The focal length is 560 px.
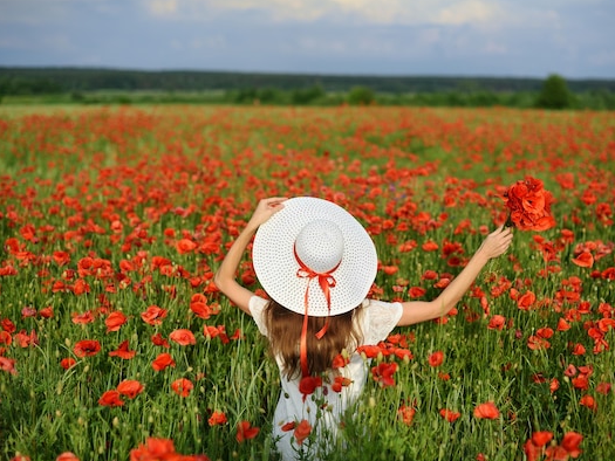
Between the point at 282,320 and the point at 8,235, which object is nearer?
the point at 282,320

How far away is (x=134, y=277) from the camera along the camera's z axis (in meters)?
3.95

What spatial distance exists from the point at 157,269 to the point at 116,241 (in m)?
0.84

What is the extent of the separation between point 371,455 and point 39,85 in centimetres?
5855

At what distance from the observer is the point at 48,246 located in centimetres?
445

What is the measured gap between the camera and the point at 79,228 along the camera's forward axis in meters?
4.66

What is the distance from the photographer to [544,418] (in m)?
2.66

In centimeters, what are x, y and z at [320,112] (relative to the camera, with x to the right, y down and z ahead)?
(51, -463, 2225)

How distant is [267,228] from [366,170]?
802cm

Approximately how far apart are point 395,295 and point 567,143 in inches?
381

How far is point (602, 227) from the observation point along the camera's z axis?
5698 mm

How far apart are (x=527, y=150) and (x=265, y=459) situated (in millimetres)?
11227

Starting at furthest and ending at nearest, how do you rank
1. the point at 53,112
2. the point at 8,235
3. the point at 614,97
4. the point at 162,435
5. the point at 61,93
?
the point at 61,93, the point at 614,97, the point at 53,112, the point at 8,235, the point at 162,435

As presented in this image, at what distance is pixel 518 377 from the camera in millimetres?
2937

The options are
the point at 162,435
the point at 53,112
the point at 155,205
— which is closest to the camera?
the point at 162,435

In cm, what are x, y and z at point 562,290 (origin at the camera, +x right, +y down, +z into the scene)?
(147, 35, 322)

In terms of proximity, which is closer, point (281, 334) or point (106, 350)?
point (281, 334)

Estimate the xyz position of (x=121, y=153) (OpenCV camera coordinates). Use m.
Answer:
(-3.58, -1.47, 10.93)

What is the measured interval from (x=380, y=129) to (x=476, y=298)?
1206 cm

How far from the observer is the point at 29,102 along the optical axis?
117ft

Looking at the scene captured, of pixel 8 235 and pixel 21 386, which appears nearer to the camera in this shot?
pixel 21 386

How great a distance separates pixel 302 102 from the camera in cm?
4294

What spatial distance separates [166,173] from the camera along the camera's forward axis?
7.37m
